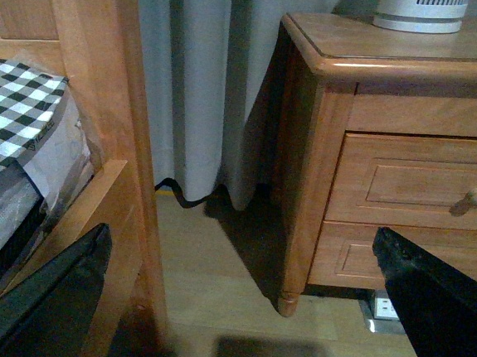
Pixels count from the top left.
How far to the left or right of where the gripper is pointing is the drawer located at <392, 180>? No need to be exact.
right 23 centimetres
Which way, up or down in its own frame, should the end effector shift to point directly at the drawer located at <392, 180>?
down
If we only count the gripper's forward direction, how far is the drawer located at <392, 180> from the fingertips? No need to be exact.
29 centimetres
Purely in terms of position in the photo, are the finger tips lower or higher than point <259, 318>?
higher
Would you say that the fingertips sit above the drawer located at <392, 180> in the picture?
no
